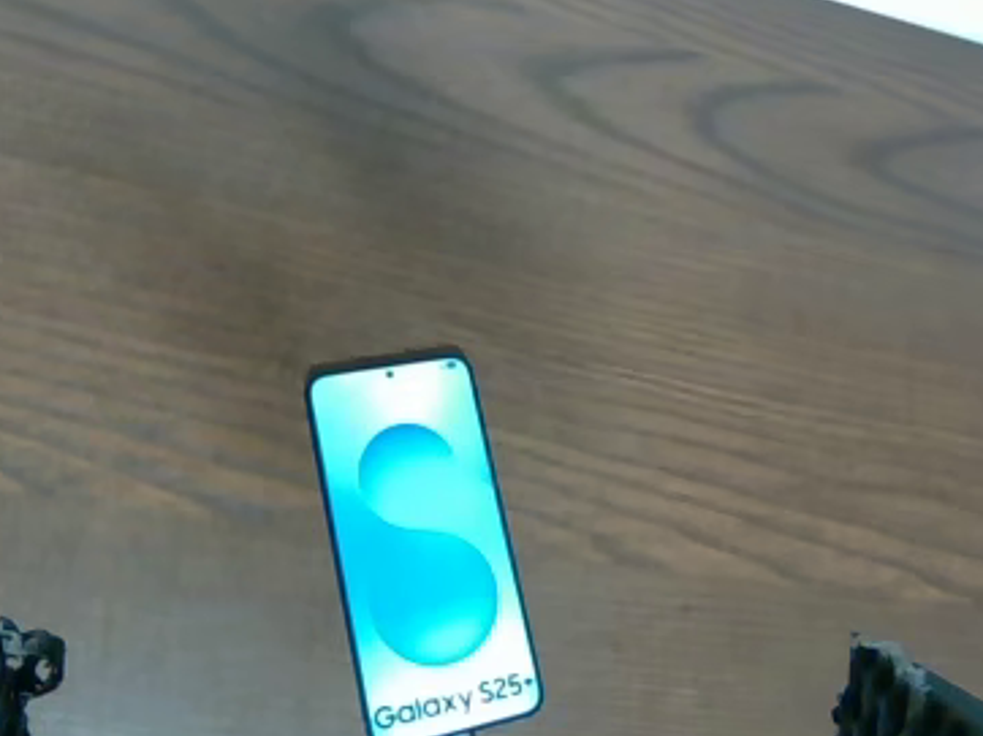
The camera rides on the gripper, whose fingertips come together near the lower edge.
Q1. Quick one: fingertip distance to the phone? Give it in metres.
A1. Approximately 0.280 m.

